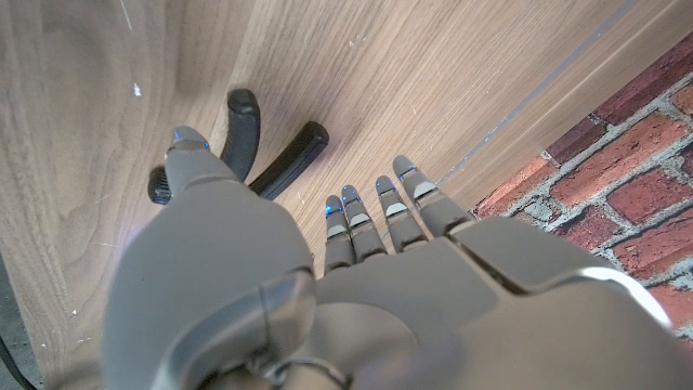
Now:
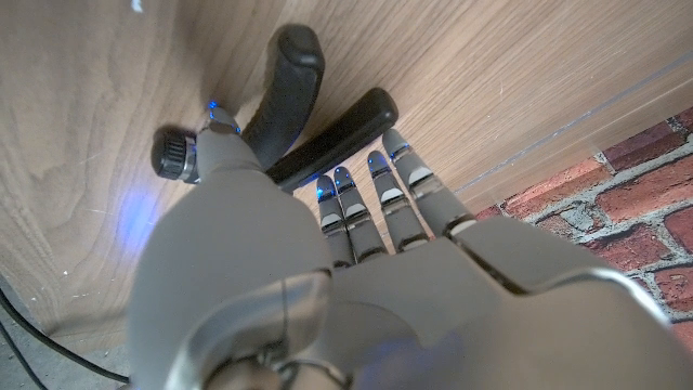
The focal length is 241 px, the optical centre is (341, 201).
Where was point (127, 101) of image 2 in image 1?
[130, 152]
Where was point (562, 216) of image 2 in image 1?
[526, 211]
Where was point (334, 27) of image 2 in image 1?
[266, 86]
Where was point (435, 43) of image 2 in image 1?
[344, 86]
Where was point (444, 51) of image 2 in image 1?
[353, 90]
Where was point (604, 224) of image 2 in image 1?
[561, 212]
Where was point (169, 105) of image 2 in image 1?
[159, 151]
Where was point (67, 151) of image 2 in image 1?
[87, 193]
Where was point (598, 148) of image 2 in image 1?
[541, 147]
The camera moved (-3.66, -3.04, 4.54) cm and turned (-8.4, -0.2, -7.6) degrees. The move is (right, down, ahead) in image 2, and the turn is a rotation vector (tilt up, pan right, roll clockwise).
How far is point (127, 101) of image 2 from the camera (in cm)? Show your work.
In image 1: (130, 152)
Lens distortion: small, but non-square pixels can throw off triangulation
Depth ≈ 11.1 cm
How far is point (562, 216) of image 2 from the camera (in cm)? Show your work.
In image 1: (526, 211)
Lens distortion: small
Corrected for the turn = (526, 211) rotated by (8.4, 0.2, 7.6) degrees = (526, 200)
Disparity in x = 526 - 562 = -36 px
Pixels from centre = 526 - 341 = 185 px
Depth = (focal length · move right - pixels from centre · move ahead) / disparity = (241 · (-3.66) - 185 · 4.54) / (-36) = (-882.06 - 839.9) / (-36) = -1721.96 / (-36) = 47.8 cm
